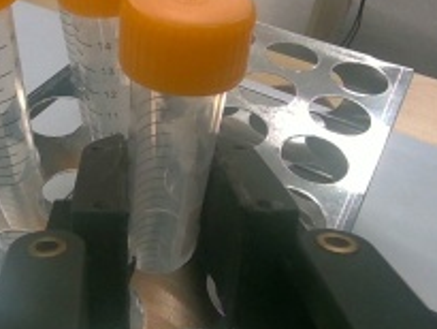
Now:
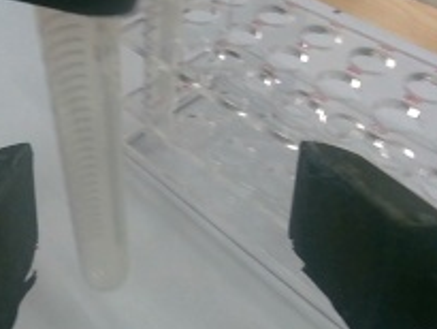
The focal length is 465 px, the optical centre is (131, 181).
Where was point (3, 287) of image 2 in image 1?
on the gripper
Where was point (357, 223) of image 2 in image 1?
on the gripper
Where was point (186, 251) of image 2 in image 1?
out of view
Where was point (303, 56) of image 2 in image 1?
out of view
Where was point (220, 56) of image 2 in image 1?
out of view
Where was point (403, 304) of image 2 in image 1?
on the gripper
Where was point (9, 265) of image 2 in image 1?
on the gripper
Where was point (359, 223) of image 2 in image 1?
on the gripper
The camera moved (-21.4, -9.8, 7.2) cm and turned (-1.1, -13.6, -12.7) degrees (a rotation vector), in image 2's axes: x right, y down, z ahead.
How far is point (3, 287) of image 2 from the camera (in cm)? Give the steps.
Same point in image 1: it moves with the camera, so can't triangulate
Estimated depth ≈ 8.1 cm
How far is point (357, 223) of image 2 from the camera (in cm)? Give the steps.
Same point in image 1: it moves with the camera, so can't triangulate
Estimated depth ≈ 8.0 cm
